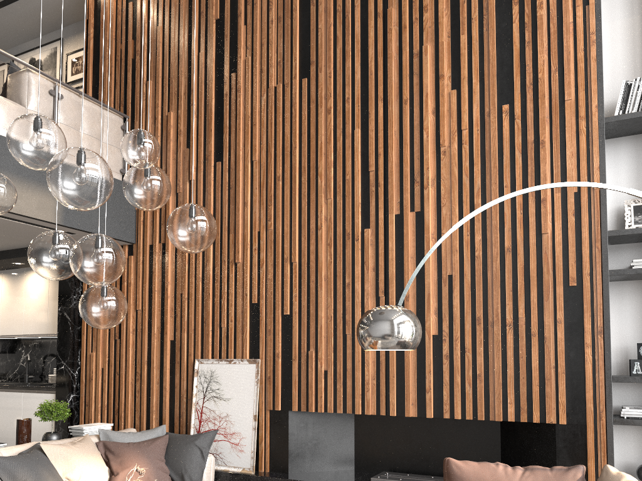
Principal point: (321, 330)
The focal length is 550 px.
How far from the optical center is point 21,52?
24.4ft

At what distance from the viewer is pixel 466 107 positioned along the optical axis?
4.16 meters

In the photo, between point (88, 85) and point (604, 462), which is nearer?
point (604, 462)

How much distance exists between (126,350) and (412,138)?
3494 mm

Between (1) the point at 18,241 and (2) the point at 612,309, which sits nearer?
(2) the point at 612,309

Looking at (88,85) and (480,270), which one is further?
(88,85)

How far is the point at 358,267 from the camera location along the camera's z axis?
14.8 ft

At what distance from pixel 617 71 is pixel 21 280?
6478 mm

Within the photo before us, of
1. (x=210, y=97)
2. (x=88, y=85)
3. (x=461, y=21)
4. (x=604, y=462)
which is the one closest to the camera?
(x=604, y=462)

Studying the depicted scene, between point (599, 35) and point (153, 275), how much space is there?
430 cm

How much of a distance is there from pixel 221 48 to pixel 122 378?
11.2ft

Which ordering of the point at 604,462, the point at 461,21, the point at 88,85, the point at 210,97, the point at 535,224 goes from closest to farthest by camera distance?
the point at 604,462
the point at 535,224
the point at 461,21
the point at 210,97
the point at 88,85

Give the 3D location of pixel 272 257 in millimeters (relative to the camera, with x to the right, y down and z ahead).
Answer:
(-434, -644, 4904)

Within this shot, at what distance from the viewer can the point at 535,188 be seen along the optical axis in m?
2.72

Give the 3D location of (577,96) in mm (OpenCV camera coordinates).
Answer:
(1799, -1638, 3855)

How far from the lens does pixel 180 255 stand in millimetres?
5382

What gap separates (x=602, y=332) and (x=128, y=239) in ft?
14.4

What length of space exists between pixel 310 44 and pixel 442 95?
4.50 feet

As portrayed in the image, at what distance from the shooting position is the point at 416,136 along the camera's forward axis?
4355mm

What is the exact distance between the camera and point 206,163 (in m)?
5.30

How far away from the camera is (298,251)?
15.8 feet

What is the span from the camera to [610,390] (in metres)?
3.80

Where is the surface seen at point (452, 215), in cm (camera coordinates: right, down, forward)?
(100, -87, 418)
